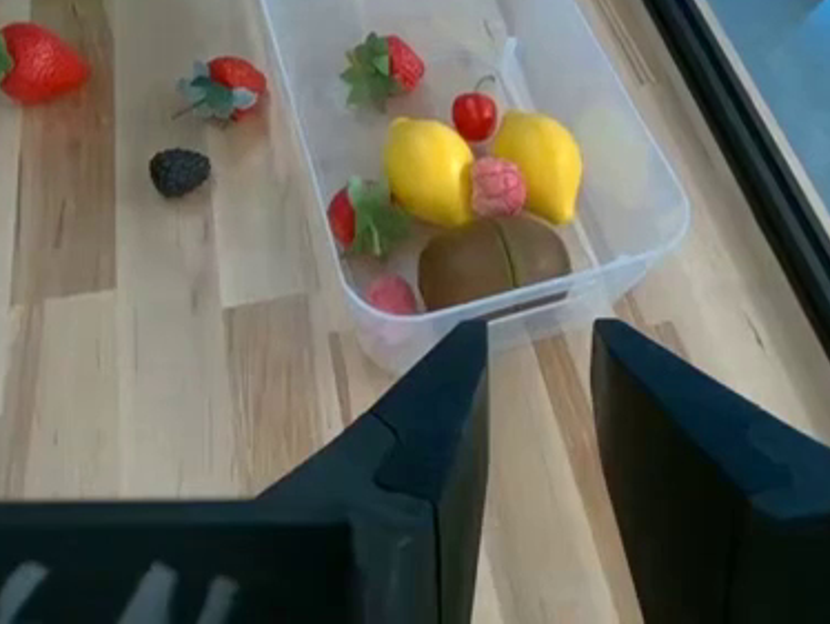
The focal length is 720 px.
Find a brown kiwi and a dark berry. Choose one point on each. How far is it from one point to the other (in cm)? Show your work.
Brown kiwi: pixel (491, 260), depth ≈ 30.3 cm
Dark berry: pixel (176, 169), depth ≈ 33.5 cm
Gap in the image plane ≈ 15.2 cm
Depth gap = 33.5 − 30.3 = 3.2 cm
Straight-line distance = √(gap in the image plane² + depth gap²) = √(15.2² + 3.2²) = 15.5 cm
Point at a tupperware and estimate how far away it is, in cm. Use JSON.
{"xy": [631, 205], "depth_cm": 34.0}
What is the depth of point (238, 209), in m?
0.347
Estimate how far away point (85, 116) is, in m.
0.364
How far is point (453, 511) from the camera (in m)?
0.067
